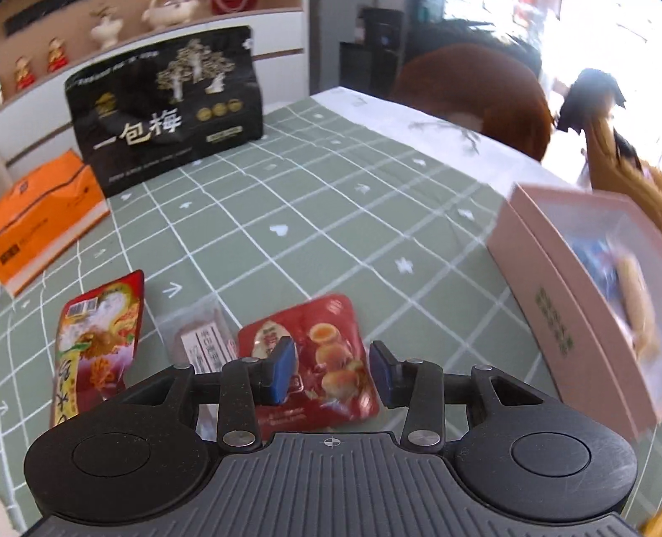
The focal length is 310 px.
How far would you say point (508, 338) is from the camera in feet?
0.622

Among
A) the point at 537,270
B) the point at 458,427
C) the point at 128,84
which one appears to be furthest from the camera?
the point at 128,84

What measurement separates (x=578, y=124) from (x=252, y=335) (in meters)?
2.049

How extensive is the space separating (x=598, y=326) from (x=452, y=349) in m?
0.097

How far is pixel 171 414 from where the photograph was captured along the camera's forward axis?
0.063 m

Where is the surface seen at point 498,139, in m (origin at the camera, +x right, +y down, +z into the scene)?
(0.464, -0.360, 0.728)

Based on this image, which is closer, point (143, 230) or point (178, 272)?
point (178, 272)

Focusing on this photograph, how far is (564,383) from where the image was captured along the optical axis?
6.06 inches

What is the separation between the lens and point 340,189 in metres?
0.302

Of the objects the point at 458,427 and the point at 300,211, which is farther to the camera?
the point at 300,211

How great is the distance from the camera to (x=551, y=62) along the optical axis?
126.3cm

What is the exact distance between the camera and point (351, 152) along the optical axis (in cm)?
35.9

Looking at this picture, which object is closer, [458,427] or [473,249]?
[458,427]

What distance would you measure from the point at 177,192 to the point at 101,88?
164 millimetres

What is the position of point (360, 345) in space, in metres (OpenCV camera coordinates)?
(0.016, 0.042, 0.166)

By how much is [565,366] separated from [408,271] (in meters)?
0.136

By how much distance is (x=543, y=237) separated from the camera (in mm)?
178

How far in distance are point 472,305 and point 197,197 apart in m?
0.272

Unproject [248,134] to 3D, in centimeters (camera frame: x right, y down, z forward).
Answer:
(-10.6, -17.5, 37.1)

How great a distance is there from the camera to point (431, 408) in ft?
0.232

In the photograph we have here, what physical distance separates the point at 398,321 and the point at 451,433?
3.20 inches

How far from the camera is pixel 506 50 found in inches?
50.26

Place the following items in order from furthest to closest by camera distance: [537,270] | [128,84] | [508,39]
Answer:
1. [508,39]
2. [128,84]
3. [537,270]
